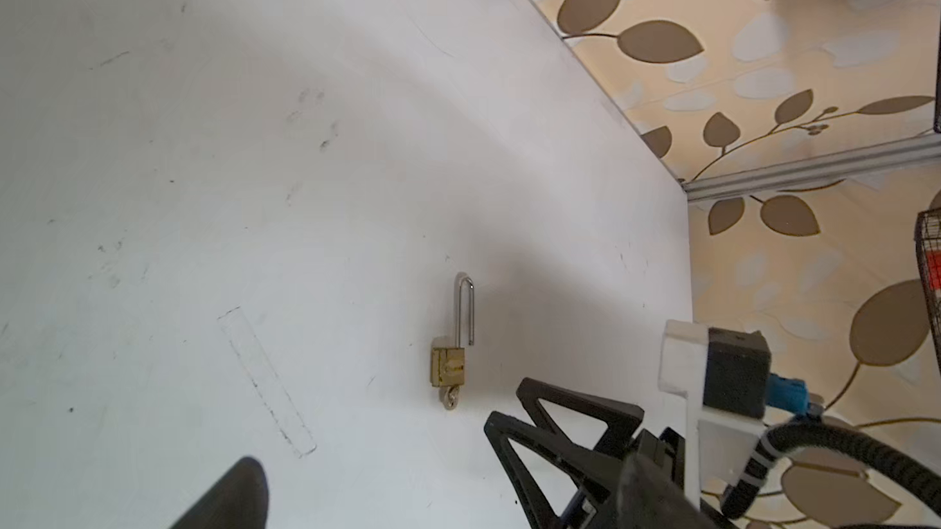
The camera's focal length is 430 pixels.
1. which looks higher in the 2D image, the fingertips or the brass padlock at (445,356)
the brass padlock at (445,356)
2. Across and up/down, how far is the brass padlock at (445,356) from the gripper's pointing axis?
0.1 inches to the right, 5.1 inches down
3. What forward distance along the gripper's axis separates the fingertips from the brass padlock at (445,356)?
~7.4 inches
